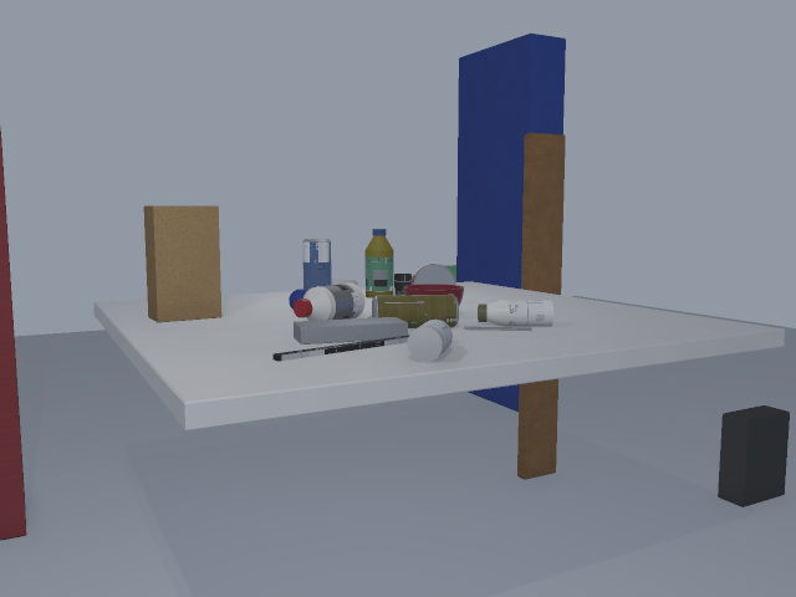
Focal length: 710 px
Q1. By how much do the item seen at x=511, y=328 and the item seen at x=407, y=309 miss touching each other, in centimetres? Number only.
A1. 1.1

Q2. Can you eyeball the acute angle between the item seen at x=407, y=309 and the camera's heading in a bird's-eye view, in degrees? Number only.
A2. 81

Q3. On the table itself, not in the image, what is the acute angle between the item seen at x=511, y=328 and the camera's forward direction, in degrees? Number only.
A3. 83

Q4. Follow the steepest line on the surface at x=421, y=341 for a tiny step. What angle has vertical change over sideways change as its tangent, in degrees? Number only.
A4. 90

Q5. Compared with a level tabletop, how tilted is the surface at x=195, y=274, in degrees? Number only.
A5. 90

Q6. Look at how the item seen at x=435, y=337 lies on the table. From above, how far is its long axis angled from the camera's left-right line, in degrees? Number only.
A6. 75

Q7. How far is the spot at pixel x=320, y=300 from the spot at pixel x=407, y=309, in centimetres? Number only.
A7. 14.5

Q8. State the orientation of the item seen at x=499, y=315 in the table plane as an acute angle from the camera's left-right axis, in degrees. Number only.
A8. 2

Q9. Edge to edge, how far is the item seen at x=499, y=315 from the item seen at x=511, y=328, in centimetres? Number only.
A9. 1.7

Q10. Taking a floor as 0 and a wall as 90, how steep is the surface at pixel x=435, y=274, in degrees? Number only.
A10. 90

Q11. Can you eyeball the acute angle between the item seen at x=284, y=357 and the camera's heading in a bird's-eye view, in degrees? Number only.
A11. 51

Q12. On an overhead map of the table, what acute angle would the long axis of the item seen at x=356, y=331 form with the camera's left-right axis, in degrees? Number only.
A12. 18

